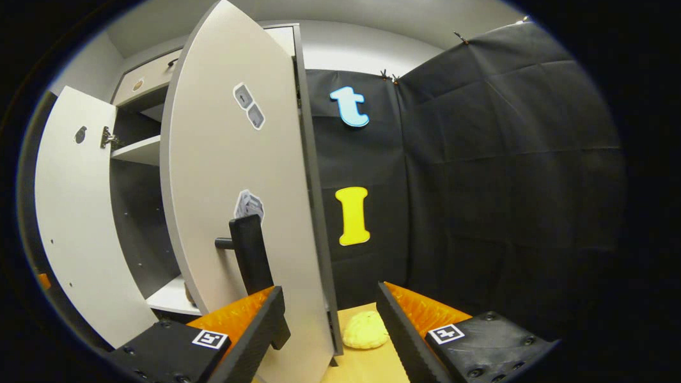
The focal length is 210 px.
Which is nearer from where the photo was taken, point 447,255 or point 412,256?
point 447,255

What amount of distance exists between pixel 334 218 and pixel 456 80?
3.232 ft

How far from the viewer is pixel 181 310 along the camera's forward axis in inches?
11.56

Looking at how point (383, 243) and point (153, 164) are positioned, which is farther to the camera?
point (383, 243)

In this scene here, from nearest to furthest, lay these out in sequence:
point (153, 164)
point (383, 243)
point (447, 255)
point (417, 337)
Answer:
point (417, 337) < point (153, 164) < point (447, 255) < point (383, 243)

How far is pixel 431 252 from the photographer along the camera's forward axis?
0.962 m

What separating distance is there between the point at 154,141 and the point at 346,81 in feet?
3.578

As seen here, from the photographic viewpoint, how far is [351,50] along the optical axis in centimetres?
113.4

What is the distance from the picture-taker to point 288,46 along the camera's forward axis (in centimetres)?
32.4

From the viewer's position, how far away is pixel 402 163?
1.121m

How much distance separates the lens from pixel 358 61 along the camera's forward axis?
1138 millimetres

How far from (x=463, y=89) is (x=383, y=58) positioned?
0.819 m

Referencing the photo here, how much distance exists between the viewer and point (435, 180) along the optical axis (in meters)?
0.944

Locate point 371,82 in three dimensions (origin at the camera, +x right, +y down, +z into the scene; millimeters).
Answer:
(209, -785, 1119)

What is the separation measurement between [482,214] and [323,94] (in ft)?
3.384

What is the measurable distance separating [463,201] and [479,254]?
27.4cm

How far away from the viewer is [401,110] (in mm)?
1133

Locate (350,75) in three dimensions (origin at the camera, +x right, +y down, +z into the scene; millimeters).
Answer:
(80, -814, 1081)

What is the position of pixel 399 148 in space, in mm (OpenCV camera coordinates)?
(342, -284, 1121)

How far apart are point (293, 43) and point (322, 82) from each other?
2.473 ft

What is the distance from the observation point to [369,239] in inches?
41.38

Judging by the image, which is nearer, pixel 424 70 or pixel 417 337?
pixel 417 337

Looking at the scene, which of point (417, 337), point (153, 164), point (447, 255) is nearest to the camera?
point (417, 337)
